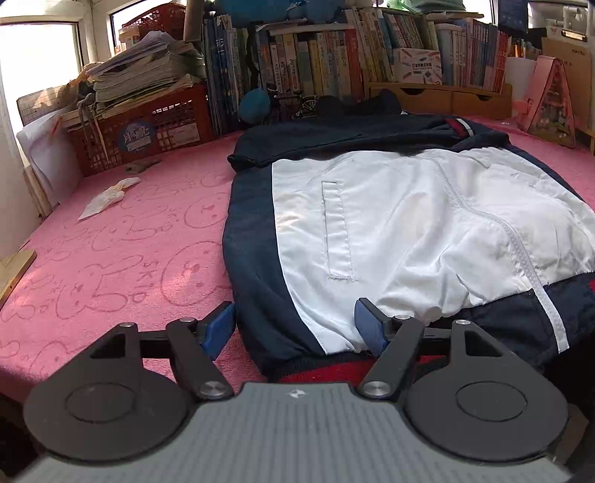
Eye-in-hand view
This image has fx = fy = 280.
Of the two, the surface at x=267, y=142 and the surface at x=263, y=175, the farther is the surface at x=267, y=142.
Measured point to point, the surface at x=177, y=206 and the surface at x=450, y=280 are 29.7 cm apart.
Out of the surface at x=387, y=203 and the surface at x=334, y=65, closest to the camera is the surface at x=387, y=203.
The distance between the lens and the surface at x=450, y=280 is 14.4 cm.
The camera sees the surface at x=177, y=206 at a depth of 31.5 cm.
